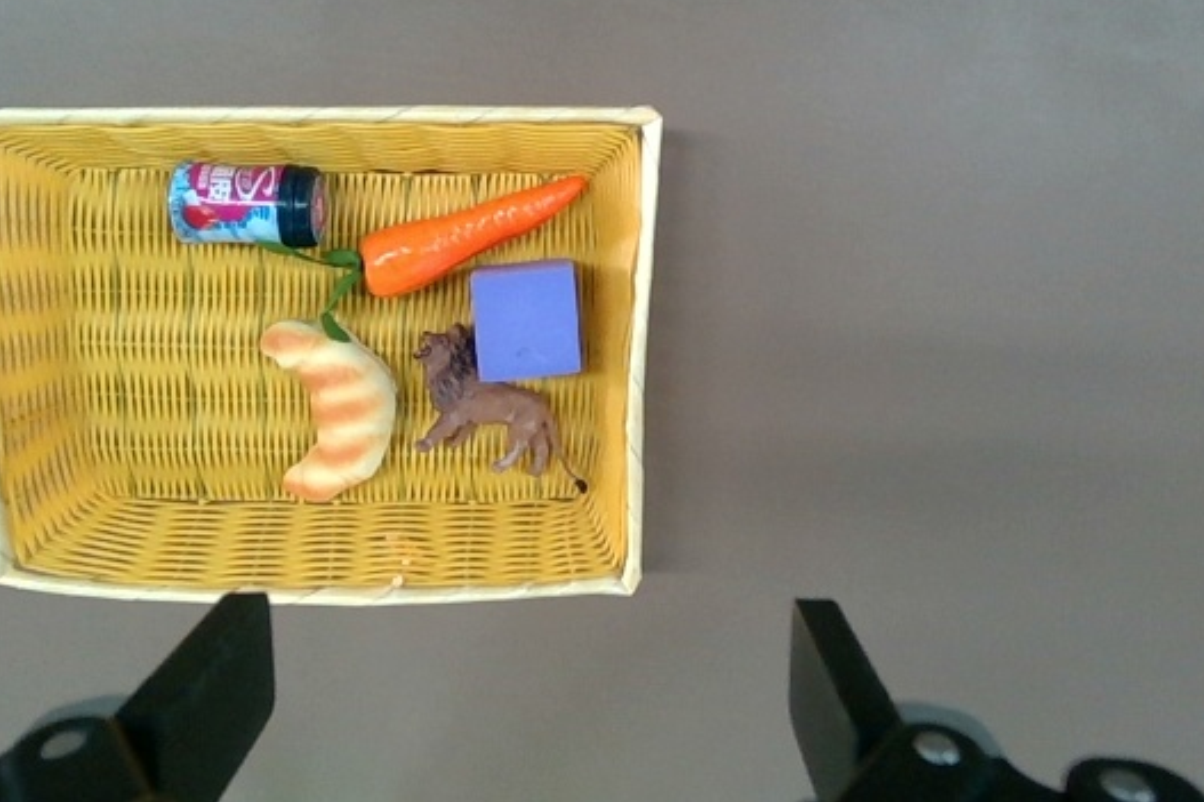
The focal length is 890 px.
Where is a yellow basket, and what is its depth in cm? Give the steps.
Position in the image: (140, 430)
Opposite edges: (297, 108), (297, 599)
Size in pixels = 599 - 108 = 491 px
True size: about 29.1 cm
Distance = focal length * true size / size in pixels = 890 * 29.1 / 491 = 52.7 cm
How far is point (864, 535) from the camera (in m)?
0.610
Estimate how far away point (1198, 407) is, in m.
0.604
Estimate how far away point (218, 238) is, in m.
0.508
